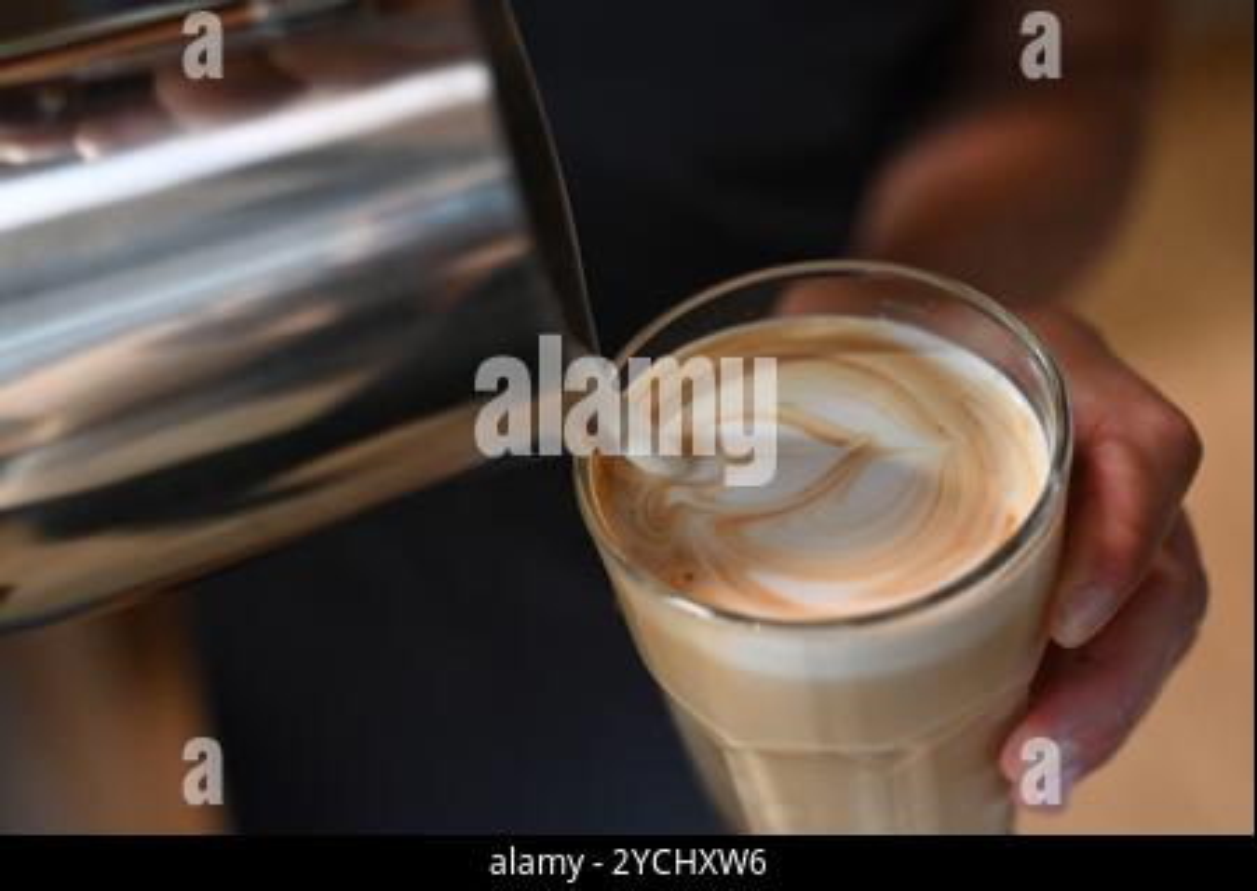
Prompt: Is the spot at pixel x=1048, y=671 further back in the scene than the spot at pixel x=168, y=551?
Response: yes

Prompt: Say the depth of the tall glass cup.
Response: It's 46.6 cm away.

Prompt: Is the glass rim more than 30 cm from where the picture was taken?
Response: yes

